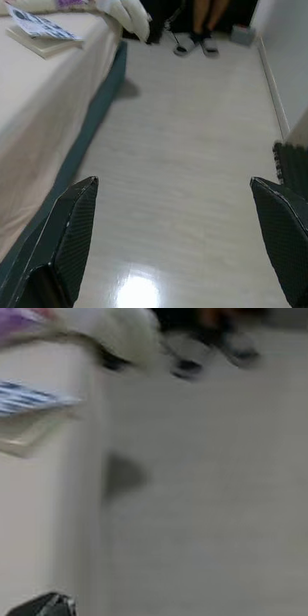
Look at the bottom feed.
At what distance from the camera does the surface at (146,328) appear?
1173 mm.
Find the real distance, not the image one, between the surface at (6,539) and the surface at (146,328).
632 mm.
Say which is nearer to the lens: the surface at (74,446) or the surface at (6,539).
The surface at (6,539).
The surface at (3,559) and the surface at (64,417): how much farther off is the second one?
221 mm.
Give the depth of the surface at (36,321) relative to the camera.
1042 mm.
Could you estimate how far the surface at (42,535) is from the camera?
689 mm.
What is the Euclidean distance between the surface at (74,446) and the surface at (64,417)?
47 mm.
